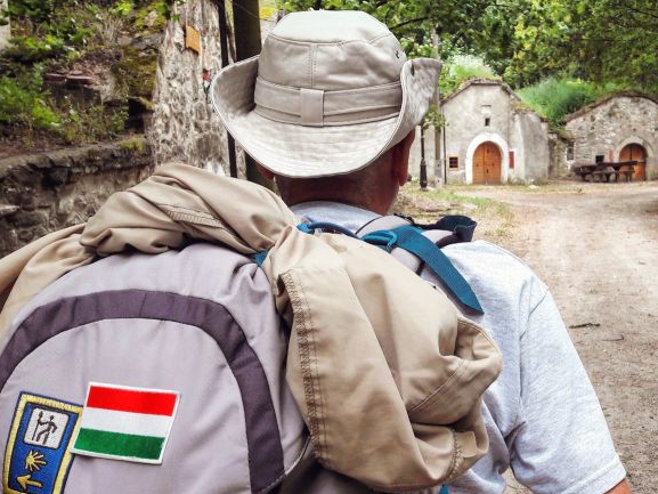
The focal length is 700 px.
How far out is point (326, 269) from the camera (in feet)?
3.09

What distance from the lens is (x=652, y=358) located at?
6.05m

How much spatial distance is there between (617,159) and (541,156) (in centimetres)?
430

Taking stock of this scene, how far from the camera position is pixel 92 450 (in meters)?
0.91

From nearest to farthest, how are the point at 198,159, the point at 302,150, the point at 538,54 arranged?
the point at 302,150 < the point at 198,159 < the point at 538,54

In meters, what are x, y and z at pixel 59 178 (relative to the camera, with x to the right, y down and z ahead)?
(-1.84, -0.47, 4.89)

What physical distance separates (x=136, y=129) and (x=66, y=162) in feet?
5.71

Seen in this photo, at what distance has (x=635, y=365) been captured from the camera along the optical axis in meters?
5.88

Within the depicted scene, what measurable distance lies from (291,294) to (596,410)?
0.65 metres

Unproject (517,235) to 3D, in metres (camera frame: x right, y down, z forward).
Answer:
(3.67, -0.22, 13.63)

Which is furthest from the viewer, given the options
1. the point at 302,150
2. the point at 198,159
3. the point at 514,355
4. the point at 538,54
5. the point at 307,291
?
the point at 538,54

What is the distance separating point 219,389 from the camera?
916mm

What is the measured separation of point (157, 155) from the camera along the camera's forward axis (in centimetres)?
693

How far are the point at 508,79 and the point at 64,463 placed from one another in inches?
1554

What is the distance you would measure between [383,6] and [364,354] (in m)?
6.73

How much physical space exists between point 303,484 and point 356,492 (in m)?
0.07

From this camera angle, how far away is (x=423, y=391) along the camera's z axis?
91 centimetres

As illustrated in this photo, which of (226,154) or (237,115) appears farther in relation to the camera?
(226,154)

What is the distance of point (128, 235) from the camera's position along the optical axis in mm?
1046

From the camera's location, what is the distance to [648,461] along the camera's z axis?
4164 millimetres

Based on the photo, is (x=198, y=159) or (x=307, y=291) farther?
(x=198, y=159)

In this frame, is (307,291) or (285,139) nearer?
(307,291)

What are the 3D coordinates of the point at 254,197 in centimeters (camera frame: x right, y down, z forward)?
(-11, -8, 109)
